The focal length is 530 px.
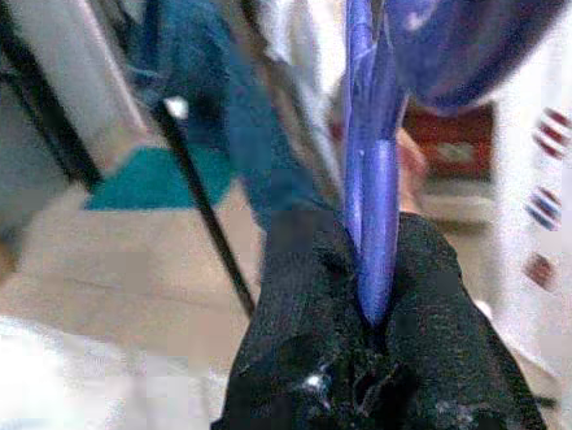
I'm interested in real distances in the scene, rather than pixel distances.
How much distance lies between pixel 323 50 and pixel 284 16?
58 mm

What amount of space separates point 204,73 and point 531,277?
48.4 cm

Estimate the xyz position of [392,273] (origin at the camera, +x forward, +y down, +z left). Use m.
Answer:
(0.070, 0.008, -0.014)

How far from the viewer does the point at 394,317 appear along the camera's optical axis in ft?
0.219

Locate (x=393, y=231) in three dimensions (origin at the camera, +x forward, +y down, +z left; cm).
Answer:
(6.9, 0.2, -1.4)

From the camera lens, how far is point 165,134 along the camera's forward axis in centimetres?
65.5

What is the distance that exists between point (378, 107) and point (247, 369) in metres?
0.036

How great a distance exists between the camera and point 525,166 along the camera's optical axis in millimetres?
567

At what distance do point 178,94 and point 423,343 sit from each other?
0.462 metres

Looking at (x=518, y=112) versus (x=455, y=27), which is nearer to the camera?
(x=455, y=27)

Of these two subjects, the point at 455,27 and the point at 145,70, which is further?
the point at 145,70

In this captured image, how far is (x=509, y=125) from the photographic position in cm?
55.7

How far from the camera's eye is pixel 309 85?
1.310 ft

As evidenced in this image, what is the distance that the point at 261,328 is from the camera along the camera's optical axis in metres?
0.065

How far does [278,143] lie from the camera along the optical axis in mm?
451

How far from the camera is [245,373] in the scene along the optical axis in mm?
62

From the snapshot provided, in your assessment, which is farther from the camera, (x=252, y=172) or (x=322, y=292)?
(x=252, y=172)

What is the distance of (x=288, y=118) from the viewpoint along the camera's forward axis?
45.4 cm

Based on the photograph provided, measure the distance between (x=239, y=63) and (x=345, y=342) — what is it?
0.390 metres

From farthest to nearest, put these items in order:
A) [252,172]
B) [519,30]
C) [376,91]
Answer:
[252,172] > [376,91] > [519,30]

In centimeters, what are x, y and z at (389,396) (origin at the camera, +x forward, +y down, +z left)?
(6.0, 2.0, -1.2)

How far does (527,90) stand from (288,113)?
25.1 cm

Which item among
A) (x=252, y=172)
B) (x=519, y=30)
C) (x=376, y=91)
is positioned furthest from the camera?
(x=252, y=172)
